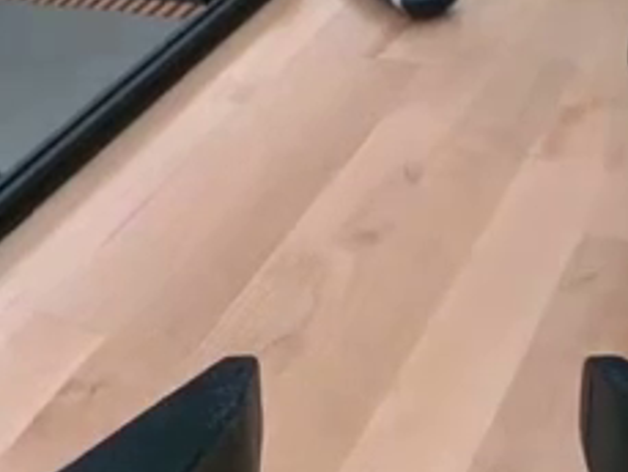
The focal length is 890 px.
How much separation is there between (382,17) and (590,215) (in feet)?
0.876

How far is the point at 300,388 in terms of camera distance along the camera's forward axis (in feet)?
1.255

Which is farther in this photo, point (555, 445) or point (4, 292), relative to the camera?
point (4, 292)

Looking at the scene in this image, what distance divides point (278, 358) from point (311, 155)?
0.157 m

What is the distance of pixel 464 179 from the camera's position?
1.550 feet

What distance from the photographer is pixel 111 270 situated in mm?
471

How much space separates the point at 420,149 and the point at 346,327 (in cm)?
14.0

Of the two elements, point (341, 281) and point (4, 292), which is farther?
point (4, 292)

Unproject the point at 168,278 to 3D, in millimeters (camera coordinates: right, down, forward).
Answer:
(-74, 22, 458)

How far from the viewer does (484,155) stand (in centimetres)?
48.5

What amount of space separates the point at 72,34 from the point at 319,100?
2.541 meters

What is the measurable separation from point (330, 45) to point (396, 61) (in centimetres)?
5.8

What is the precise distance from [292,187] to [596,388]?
40.1 centimetres

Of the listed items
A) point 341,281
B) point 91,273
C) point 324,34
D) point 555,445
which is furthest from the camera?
point 324,34

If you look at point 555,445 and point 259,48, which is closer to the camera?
point 555,445

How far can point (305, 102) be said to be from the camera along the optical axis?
566mm

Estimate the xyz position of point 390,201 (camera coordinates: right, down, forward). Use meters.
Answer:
(0.041, -0.018, 0.470)

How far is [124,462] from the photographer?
0.077 m

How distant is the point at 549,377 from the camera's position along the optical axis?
35.9cm

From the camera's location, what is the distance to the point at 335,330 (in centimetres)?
40.5

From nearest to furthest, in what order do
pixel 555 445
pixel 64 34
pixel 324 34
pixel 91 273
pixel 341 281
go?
pixel 555 445 < pixel 341 281 < pixel 91 273 < pixel 324 34 < pixel 64 34

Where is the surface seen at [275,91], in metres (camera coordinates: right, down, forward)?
(-0.024, -0.093, 0.582)

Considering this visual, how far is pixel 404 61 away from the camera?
582mm
